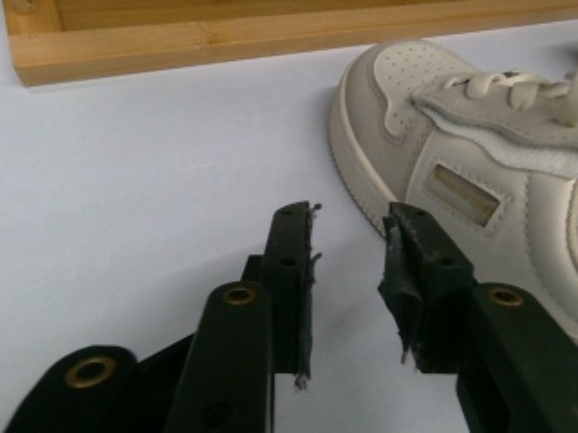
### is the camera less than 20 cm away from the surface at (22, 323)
Yes.

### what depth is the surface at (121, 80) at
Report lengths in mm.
Depth: 175 mm.

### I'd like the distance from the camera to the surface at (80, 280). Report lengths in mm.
Roughly 124 mm.

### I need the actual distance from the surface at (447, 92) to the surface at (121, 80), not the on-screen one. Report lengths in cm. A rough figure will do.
Looks like 14 cm.

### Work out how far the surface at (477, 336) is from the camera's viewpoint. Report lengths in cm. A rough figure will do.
Estimated at 6 cm.

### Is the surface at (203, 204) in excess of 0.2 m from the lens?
No.

